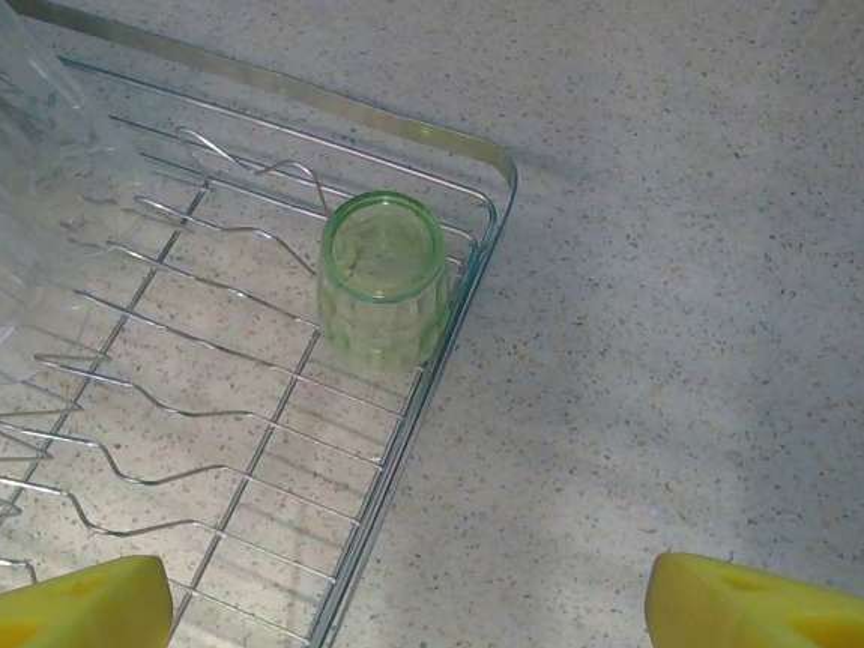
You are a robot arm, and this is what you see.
Would moving the gripper 10 centimeters in its pointing direction leave it still before the dish rack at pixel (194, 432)? (Y/N)
Y

What lateral offset separates the dish rack from the gripper's fingertips? Report lengths in cm.
Left: 12.1 centimeters

